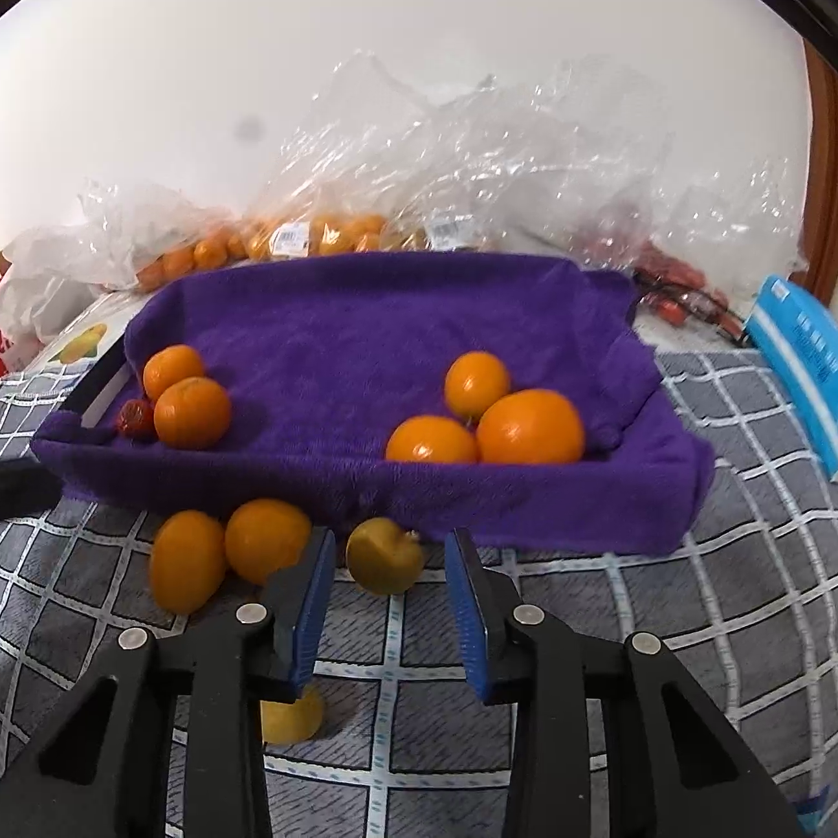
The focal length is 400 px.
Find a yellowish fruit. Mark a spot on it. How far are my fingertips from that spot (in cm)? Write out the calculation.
Where the fingertips would meet: pixel (394, 547), depth ≈ 12.9 cm
Yellowish fruit: pixel (384, 556), depth ≈ 12.8 cm
Ahead = object depth − fingertip depth = 12.8 − 12.9 = -0.1 cm
Right of the fingertips ≈ -0.3 cm
Down from the fingertips ≈ 0.3 cm
Straight-line distance = √(ahead² + right² + down²) = √((-0.1)² + (-0.3)² + 0.3²) = 0.4 cm
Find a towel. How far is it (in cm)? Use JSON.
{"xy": [326, 351], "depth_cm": 24.1}
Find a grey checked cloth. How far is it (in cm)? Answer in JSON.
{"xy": [387, 757], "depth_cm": 9.2}
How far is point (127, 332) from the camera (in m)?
0.236
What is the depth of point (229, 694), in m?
0.054
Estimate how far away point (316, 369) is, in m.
0.229
